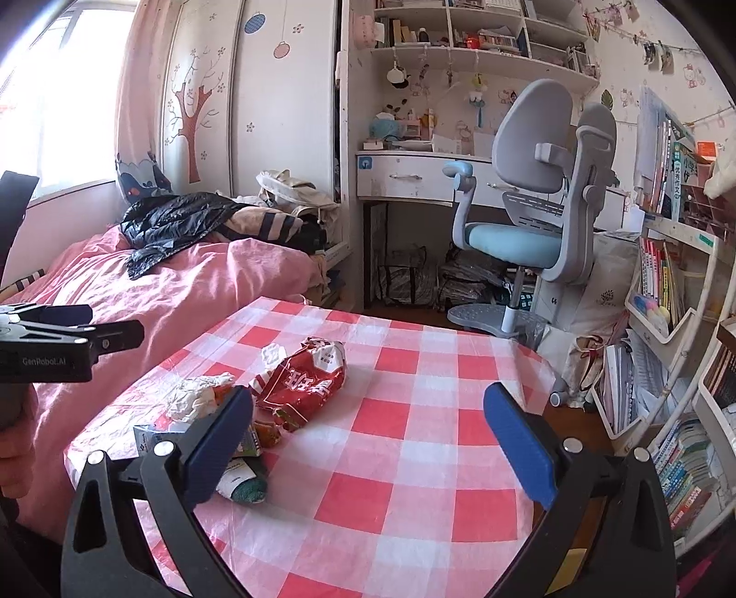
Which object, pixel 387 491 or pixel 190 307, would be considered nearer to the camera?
pixel 387 491

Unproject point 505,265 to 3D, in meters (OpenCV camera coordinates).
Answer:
(0.775, -0.246, 1.447)

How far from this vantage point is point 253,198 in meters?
1.018

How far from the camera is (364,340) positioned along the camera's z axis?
0.437m

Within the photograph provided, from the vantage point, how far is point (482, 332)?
0.991 m

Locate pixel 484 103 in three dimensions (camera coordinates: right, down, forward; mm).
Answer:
(659, -1162, 1186)

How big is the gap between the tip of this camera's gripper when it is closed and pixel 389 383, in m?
0.226

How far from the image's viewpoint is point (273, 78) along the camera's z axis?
953 mm

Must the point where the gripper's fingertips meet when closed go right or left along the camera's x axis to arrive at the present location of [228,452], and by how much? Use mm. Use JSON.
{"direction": "left", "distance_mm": 50}

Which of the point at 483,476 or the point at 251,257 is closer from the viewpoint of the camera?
the point at 483,476

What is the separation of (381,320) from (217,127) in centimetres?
139.9

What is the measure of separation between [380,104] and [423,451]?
1617mm

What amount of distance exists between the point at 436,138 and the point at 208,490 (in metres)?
1.234

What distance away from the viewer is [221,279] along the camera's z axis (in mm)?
571

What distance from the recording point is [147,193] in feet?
3.271

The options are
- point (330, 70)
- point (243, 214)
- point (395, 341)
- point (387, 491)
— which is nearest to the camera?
point (387, 491)

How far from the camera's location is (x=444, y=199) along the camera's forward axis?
1057 millimetres

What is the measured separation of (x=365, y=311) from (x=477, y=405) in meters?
1.197

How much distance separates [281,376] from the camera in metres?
0.323

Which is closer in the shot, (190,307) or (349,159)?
(190,307)

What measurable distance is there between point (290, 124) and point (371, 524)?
137.4 cm

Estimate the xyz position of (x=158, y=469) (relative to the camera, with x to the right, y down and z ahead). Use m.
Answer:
(-0.057, 0.043, 0.051)

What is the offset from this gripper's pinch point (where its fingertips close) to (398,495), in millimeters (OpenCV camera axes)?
(25, 125, 78)

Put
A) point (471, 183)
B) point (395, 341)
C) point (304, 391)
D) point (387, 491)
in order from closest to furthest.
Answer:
point (387, 491) → point (304, 391) → point (395, 341) → point (471, 183)

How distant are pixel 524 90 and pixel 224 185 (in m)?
1.370

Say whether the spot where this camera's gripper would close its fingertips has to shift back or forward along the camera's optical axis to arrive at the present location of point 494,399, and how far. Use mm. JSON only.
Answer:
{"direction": "back", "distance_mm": 27}

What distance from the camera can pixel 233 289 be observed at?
0.558 m
